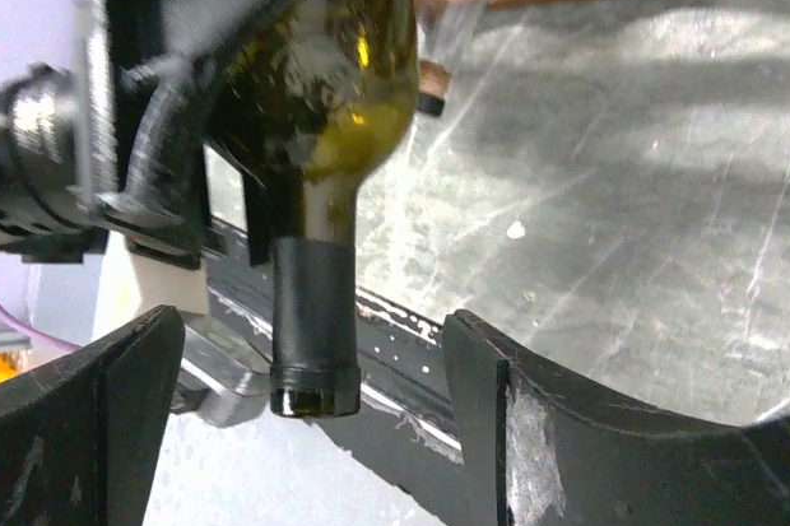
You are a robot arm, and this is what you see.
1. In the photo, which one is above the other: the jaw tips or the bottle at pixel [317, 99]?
In the photo, the bottle at pixel [317, 99] is above the jaw tips.
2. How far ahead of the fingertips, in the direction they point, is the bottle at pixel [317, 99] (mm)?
About 64 mm, forward only.
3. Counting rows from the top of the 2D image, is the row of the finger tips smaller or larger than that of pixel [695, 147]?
The row number is larger for the finger tips.
